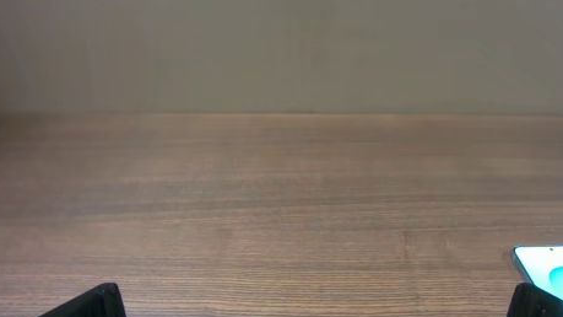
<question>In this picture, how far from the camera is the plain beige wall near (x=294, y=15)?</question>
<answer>Measured from the camera, the plain beige wall near (x=294, y=15) is 567 mm away.</answer>
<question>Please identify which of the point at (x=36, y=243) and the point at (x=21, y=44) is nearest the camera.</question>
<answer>Out of the point at (x=36, y=243) and the point at (x=21, y=44), closest to the camera is the point at (x=36, y=243).</answer>
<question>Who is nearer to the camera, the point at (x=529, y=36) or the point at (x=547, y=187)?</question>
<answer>In this photo, of the point at (x=529, y=36) and the point at (x=547, y=187), the one closer to the camera is the point at (x=547, y=187).</answer>
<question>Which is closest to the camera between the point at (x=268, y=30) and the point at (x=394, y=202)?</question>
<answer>When the point at (x=268, y=30) and the point at (x=394, y=202) are compared by distance to the camera, the closer is the point at (x=394, y=202).</answer>
